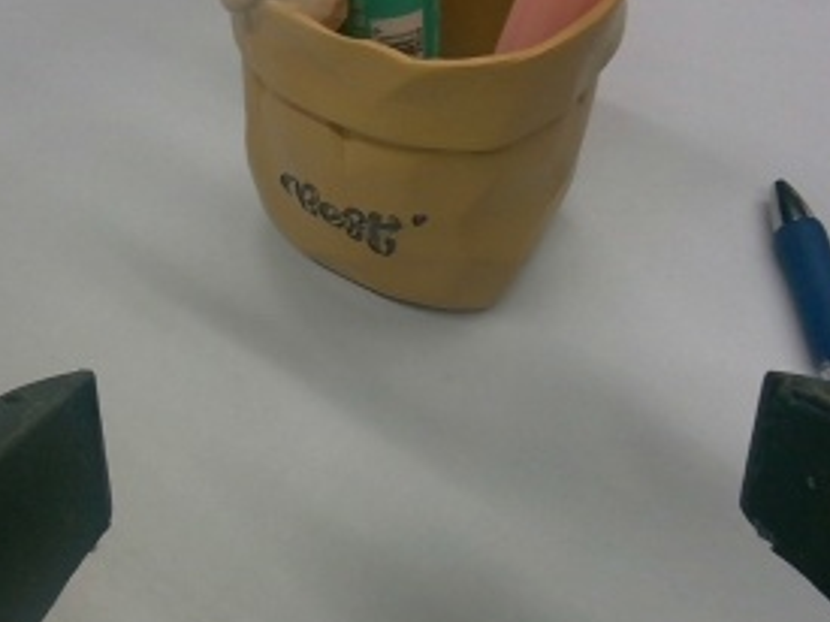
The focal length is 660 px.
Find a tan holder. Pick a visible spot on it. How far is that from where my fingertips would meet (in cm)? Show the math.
Where the fingertips would meet: pixel (412, 402), depth ≈ 11.2 cm
Tan holder: pixel (411, 152), depth ≈ 12.2 cm
Forward = object depth - fingertip depth = 12.2 - 11.2 = 1.0 cm
Right of the fingertips ≈ 0.1 cm
Down from the fingertips ≈ -4.6 cm
Straight-line distance = √(forward² + right² + down²) = √(1.0² + 0.1² + (-4.6)²) = 4.7 cm
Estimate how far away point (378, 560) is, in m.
0.143
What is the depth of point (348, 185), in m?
0.136
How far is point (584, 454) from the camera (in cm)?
15.0
